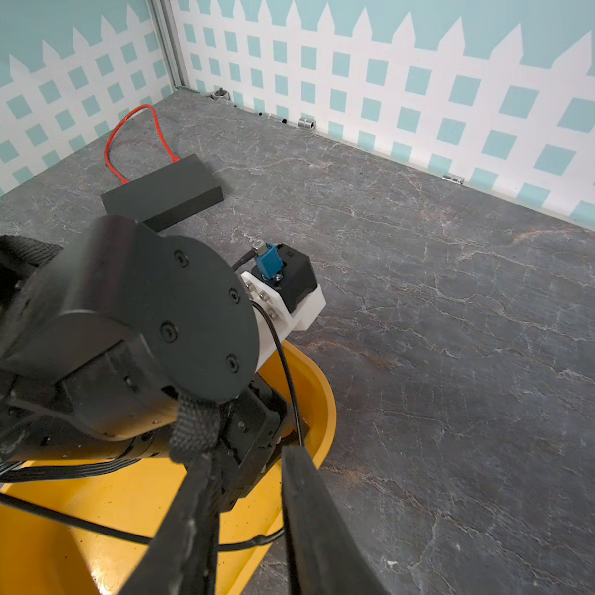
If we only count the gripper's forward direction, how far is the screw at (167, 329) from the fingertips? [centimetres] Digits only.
2.6
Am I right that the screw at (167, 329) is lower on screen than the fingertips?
no
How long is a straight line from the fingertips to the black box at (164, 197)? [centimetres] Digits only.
44.2
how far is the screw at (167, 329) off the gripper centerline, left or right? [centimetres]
left by 2.7
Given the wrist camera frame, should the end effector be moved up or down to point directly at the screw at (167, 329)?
up
